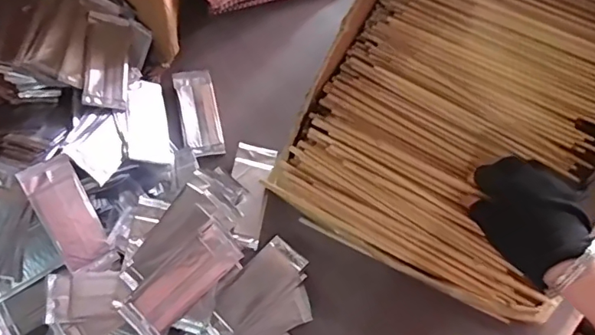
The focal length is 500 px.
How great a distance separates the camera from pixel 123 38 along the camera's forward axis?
59.6 cm

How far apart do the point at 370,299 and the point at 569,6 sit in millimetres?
382

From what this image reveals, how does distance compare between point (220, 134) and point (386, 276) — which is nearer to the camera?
point (386, 276)

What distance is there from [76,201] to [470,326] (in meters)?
0.413

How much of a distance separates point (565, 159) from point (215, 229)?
37.5cm

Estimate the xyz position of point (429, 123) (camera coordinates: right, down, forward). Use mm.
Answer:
(143, -48, 547)

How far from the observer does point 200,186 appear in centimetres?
52.9

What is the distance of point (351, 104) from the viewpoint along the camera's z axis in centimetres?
54.9

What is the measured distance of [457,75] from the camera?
560 millimetres

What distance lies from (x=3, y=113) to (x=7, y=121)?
14 millimetres

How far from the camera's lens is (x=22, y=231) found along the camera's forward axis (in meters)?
0.473

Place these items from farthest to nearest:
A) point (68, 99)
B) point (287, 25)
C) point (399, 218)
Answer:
point (287, 25), point (68, 99), point (399, 218)

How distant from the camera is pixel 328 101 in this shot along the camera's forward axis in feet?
1.810

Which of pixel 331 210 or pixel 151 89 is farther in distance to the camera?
pixel 151 89

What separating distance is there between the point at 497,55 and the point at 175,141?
14.86 inches

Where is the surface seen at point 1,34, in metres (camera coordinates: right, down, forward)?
(-0.331, -0.148, 0.551)

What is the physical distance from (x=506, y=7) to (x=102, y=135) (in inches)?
18.24

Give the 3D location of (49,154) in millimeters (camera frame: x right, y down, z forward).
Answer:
(-254, -13, 504)

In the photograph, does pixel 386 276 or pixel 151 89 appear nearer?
pixel 386 276

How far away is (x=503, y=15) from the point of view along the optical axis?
0.566m

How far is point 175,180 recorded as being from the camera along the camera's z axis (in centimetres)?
54.8

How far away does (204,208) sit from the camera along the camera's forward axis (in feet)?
1.694

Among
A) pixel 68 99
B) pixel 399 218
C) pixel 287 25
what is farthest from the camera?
pixel 287 25
